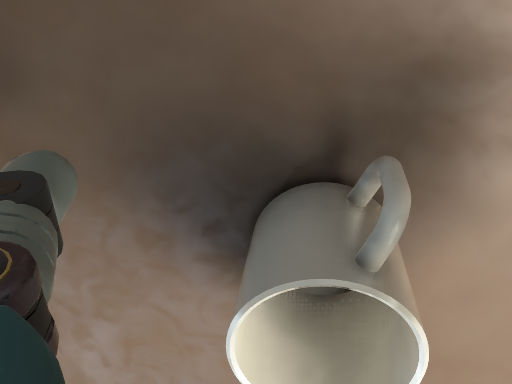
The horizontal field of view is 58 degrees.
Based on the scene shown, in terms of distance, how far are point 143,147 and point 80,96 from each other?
44mm

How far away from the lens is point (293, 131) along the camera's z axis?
0.252 metres

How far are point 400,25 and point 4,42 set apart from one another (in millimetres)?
205

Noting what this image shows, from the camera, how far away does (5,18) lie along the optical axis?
240 mm

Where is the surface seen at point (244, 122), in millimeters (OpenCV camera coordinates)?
(-6, -38, 253)

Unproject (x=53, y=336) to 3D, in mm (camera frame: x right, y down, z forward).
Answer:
(-63, 45, 143)

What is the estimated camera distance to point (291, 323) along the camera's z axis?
10.79 inches

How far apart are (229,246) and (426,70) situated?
155mm

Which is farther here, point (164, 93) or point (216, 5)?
point (164, 93)

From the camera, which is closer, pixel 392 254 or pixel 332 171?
pixel 392 254

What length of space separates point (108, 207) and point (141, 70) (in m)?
0.094

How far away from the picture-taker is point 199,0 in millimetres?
225

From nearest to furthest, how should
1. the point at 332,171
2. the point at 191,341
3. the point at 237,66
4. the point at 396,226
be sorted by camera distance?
the point at 396,226
the point at 237,66
the point at 332,171
the point at 191,341

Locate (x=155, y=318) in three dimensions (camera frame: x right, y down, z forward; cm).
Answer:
(-7.3, 9.2, 33.6)

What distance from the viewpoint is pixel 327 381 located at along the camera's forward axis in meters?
0.244

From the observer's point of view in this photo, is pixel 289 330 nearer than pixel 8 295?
No

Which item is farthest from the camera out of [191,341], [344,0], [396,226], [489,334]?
[191,341]

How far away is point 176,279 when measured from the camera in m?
0.315

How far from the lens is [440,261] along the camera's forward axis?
0.928ft

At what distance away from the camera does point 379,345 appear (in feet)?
0.805

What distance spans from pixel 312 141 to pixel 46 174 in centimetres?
13.5

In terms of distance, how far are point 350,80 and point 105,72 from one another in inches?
5.12

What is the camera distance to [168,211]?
0.946 ft
